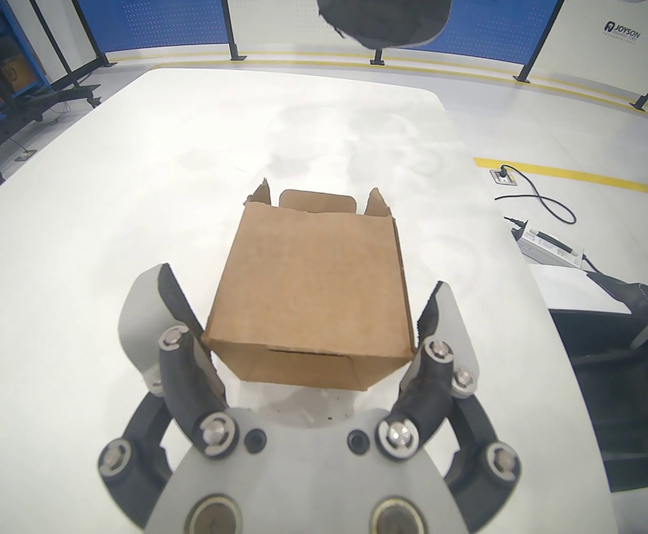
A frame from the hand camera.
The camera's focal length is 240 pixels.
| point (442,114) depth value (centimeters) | 40.5 |
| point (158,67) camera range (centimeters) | 232.4 |
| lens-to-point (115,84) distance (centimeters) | 209.2 |
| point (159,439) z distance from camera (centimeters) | 7.3 |
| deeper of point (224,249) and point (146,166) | point (146,166) |
